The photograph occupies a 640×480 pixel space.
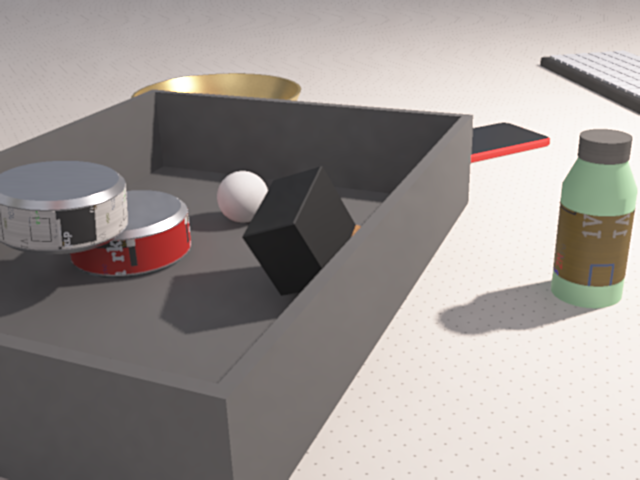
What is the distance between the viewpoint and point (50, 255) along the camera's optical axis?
0.568 meters

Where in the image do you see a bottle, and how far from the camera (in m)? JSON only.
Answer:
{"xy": [595, 221], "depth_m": 0.459}

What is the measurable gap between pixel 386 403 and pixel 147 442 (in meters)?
0.138

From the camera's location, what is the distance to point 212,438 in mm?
292

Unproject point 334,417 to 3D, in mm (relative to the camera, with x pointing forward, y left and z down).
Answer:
(391, -7, 89)

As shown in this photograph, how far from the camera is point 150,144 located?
0.720 m

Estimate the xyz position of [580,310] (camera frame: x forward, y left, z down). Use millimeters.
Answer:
(480, -160, 43)

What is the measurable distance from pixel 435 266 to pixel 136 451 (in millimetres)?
283

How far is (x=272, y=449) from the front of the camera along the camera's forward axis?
0.328m

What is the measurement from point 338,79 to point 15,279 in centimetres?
63.5

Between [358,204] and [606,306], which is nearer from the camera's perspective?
[606,306]

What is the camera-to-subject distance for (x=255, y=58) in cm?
121.9

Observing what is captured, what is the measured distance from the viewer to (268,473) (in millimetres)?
328

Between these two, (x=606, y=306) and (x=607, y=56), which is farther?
(x=607, y=56)

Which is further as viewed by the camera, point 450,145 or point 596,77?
point 596,77

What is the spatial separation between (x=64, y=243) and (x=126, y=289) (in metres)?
0.059

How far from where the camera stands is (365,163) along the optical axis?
0.661 metres

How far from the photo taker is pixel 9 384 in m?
0.328
